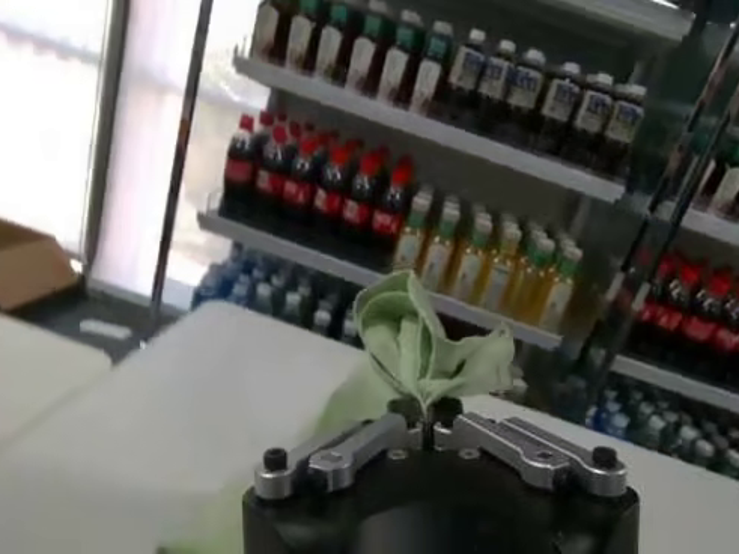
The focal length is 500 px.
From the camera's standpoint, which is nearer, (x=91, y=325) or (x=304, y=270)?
(x=304, y=270)

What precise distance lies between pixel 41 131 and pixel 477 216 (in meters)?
1.676

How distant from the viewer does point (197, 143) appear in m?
1.652

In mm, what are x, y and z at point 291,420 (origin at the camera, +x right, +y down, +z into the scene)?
(-75, 138, 479)

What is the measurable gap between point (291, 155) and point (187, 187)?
2.349ft

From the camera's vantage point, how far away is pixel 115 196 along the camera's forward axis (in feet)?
6.207

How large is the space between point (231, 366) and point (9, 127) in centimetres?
190.9

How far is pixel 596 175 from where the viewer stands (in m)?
1.048

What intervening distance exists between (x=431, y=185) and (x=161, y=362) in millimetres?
887

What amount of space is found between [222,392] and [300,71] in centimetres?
82.6

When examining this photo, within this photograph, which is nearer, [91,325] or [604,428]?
[604,428]

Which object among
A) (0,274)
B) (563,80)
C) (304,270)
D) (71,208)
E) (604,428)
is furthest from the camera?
(71,208)

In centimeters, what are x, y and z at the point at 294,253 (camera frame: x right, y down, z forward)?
(-17.1, -5.3, 115.4)

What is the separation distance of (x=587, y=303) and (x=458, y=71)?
1.868 feet

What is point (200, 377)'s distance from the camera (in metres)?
0.501

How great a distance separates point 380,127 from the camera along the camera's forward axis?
1343 mm

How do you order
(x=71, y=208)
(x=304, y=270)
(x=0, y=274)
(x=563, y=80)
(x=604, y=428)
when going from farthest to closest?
(x=71, y=208) → (x=0, y=274) → (x=304, y=270) → (x=604, y=428) → (x=563, y=80)

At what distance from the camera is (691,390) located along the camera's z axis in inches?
43.38

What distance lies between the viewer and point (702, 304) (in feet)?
3.543

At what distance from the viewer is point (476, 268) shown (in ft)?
3.680

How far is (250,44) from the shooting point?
1105 mm

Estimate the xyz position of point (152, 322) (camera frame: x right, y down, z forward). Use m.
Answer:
(-0.525, 0.112, 1.228)
